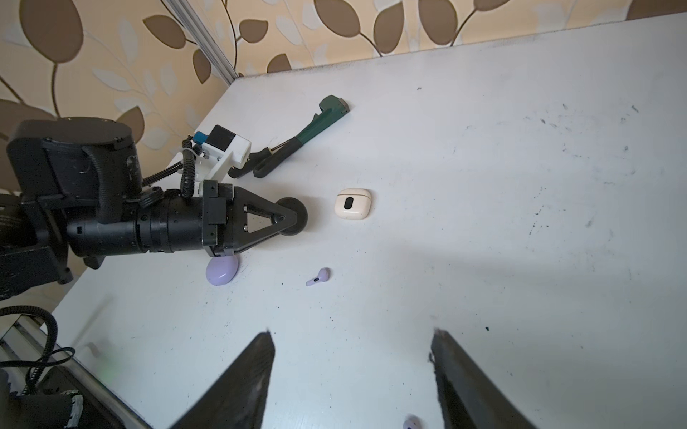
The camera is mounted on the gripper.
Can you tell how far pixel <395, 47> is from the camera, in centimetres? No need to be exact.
~56 centimetres

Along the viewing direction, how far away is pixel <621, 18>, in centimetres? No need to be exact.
~41 centimetres

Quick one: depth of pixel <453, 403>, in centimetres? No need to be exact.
~8 centimetres

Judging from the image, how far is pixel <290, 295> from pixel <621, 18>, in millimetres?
~684 millimetres

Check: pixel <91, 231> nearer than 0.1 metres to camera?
no

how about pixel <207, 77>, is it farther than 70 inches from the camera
no

